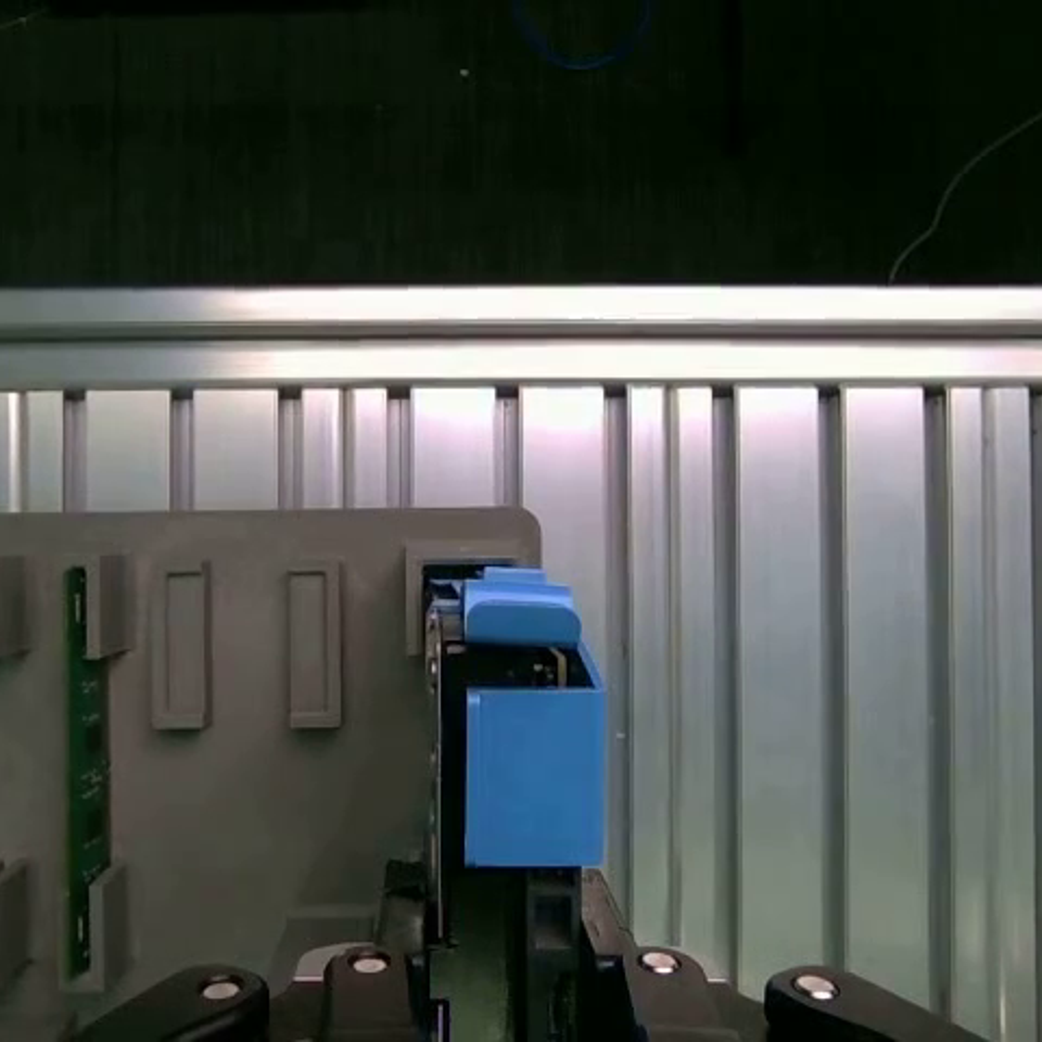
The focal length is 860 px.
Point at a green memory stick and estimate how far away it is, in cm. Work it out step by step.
Position in the image: (79, 758)
Edge pixels: (87, 574), (87, 969)
Apparent size = 969 - 574 = 395 px
Physical size: about 13.2 cm
Distance = focal length * physical size / apparent size = 860 * 13.2 / 395 = 28.7 cm
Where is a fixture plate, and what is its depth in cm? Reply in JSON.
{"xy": [250, 869], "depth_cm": 30.3}
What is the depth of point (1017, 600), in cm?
31.7
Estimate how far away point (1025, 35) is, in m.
1.14
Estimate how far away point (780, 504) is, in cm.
31.6
